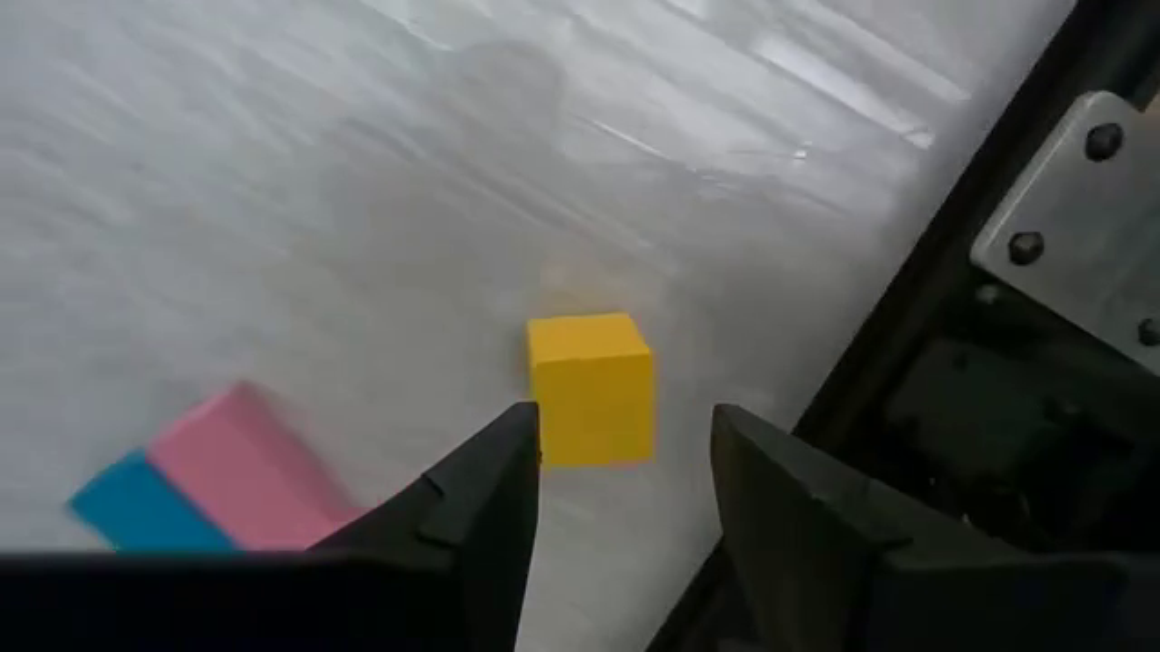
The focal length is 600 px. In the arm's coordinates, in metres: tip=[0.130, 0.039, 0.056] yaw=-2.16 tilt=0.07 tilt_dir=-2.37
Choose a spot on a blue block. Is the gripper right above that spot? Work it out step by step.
Blue block: pixel (140, 508)
Where the gripper would land: (617, 362)
Gap right in the image ≈ -0.126 m
Gap up in the image ≈ -0.046 m
Image right, in the arm's axes = (cos(yaw), sin(yaw)) = (cos(-2.16), sin(-2.16)) = (-0.556, -0.831)
Image up, in the arm's axes = (-sin(yaw), cos(yaw)) = (0.831, -0.556)
Move = gap right × image right + gap up × image up = -0.126 × (-0.556, -0.831) + (-0.046) × (0.831, -0.556) = (0.032, 0.130) m
New position = tip + move = (0.130, 0.039) + (0.032, 0.130) = (0.162, 0.169) m
Distance to move = √(0.032² + 0.130²) = 0.134 m
Lined up (within 0.02 m)? 0.134 ≥ 0.02, so no
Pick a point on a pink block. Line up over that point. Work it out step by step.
Pink block: pixel (245, 466)
Where the gripper would land: (617, 362)
Gap right in the image ≈ -0.098 m
Gap up in the image ≈ -0.037 m
Image right, in the arm's axes = (cos(yaw), sin(yaw)) = (cos(-2.16), sin(-2.16)) = (-0.556, -0.831)
Image up, in the arm's axes = (-sin(yaw), cos(yaw)) = (0.831, -0.556)
Move = gap right × image right + gap up × image up = -0.098 × (-0.556, -0.831) + (-0.037) × (0.831, -0.556) = (0.024, 0.102) m
New position = tip + move = (0.130, 0.039) + (0.024, 0.102) = (0.154, 0.141) m
Distance to move = √(0.024² + 0.102²) = 0.105 m
Lined up before moving (within 0.02 m)? 0.105 ≥ 0.02, so no
